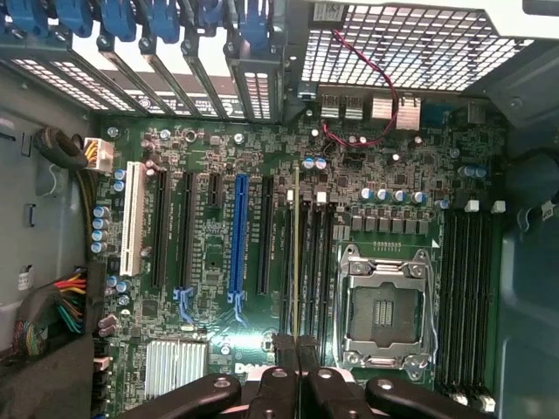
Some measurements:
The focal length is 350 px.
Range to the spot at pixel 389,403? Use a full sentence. Seen from the camera, the spot at pixel 389,403 lies at a depth of 83 mm.
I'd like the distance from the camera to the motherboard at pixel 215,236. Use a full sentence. From the viewpoint of this photo, the motherboard at pixel 215,236 is 271 mm away.
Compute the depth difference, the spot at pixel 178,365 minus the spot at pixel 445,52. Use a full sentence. The difference in camera distance, the spot at pixel 178,365 minus the spot at pixel 445,52, is 77 mm.
